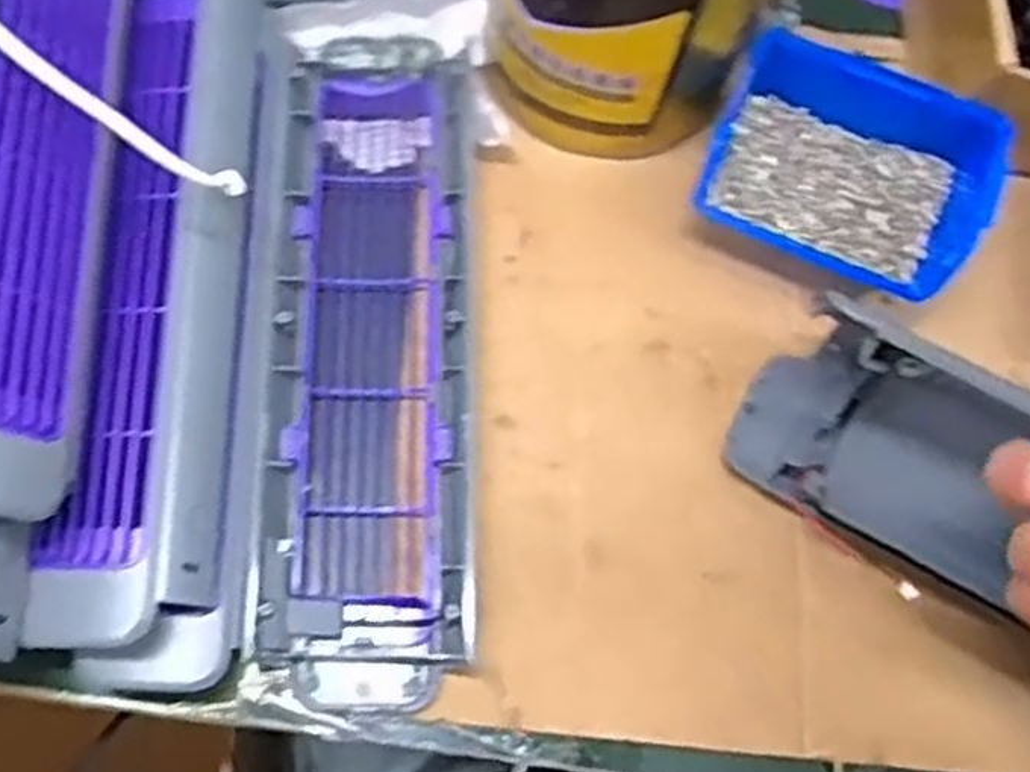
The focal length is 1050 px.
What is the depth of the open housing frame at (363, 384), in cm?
43.8
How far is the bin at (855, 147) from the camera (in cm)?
44.7
